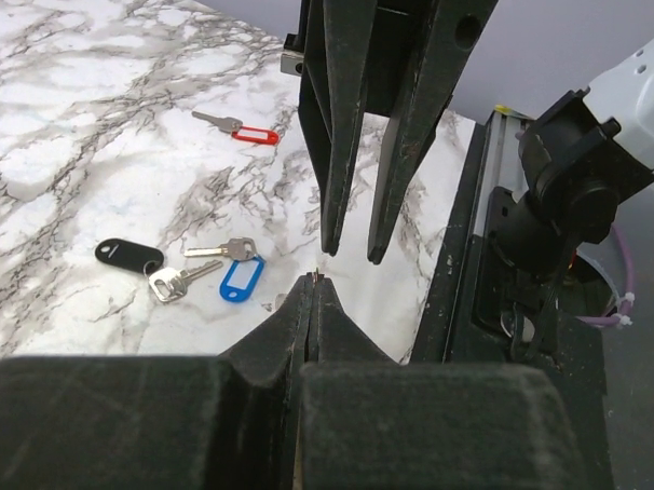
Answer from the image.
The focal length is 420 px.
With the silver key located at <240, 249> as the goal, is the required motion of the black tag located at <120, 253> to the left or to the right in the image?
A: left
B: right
B
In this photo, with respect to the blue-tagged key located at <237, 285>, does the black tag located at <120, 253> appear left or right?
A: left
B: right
A
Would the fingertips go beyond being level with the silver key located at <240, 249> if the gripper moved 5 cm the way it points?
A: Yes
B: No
B
